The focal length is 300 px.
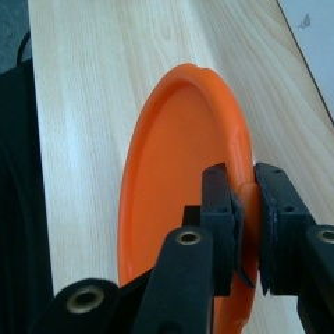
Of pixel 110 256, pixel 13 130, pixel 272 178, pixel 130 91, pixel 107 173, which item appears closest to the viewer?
pixel 272 178

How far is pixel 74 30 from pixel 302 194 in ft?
0.871

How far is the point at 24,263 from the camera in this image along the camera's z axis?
1.050ft

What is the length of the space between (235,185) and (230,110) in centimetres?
3.5

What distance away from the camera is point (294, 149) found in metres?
0.257

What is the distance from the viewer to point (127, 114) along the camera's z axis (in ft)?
0.903

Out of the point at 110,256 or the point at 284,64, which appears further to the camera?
the point at 284,64

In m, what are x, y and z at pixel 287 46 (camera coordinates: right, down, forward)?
(0.125, -0.126, 0.298)

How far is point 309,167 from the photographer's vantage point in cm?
25.0

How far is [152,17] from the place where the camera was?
1.039 feet

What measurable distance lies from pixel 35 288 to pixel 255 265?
0.286 meters

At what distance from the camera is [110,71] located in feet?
0.959

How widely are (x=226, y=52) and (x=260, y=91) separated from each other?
0.055 metres

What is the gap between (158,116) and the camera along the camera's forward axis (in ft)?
0.707

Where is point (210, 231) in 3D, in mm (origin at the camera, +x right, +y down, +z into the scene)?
(11, 16, 76)

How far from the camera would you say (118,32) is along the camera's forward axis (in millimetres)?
309

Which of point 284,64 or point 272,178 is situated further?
point 284,64
